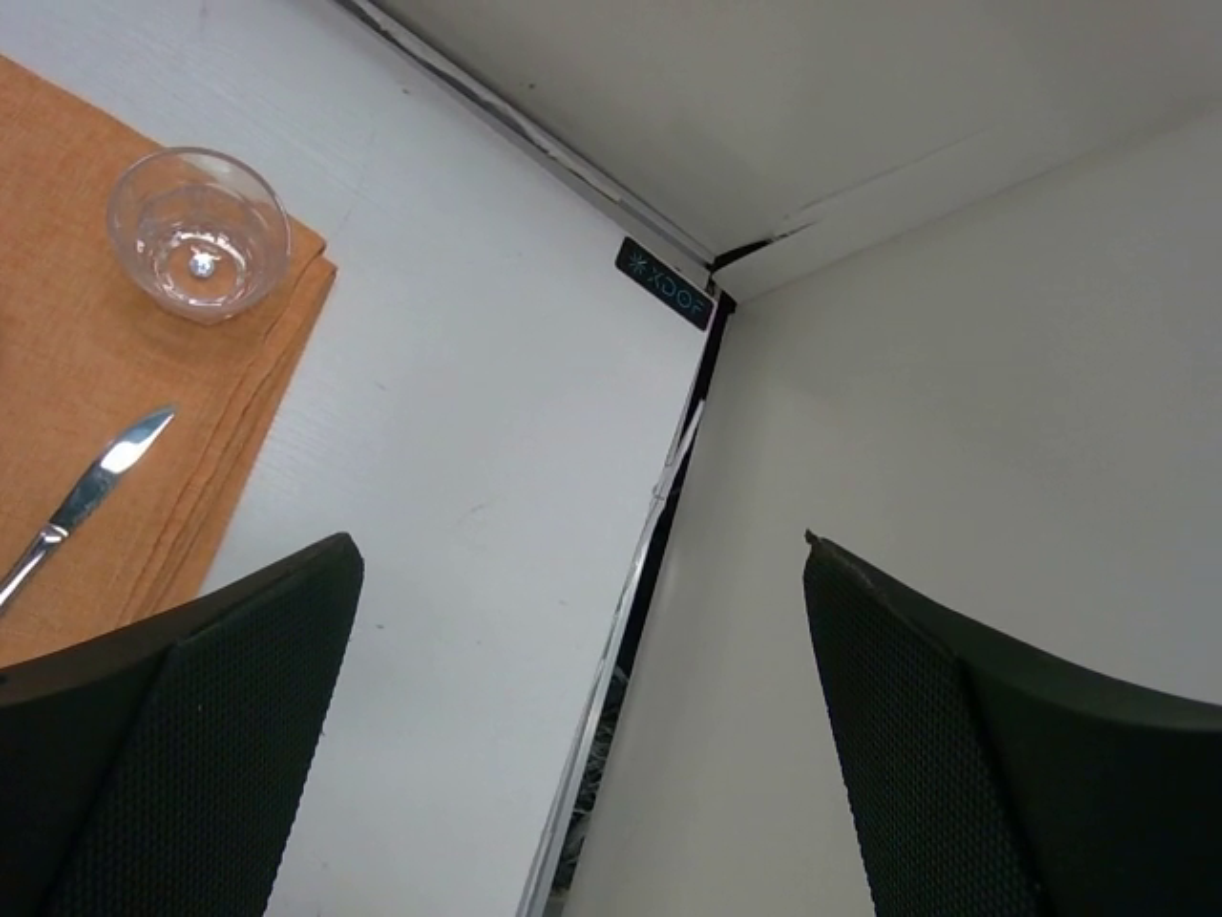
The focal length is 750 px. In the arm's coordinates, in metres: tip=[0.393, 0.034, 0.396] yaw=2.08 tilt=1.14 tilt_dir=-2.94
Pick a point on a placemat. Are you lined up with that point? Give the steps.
Placemat: pixel (96, 358)
Going straight down, the gripper lands at: (266, 574)
Gap right in the picture ≈ -0.100 m
Gap up in the picture ≈ 0.121 m
Picture right, in the arm's axes = (cos(yaw), sin(yaw)) = (cos(2.08), sin(2.08)) = (-0.487, 0.873)
Picture up, in the arm's axes = (-sin(yaw), cos(yaw)) = (-0.873, -0.487)
Move = gap right × picture right + gap up × picture up = -0.100 × (-0.487, 0.873) + 0.121 × (-0.873, -0.487) = (-0.057, -0.146) m
Goal = tip + move = (0.393, 0.034) + (-0.057, -0.146) = (0.336, -0.112) m
Distance to move = √((-0.057)² + (-0.146)²) = 0.157 m
Lined up (within 0.02 m)? 0.157 ≥ 0.02, so no
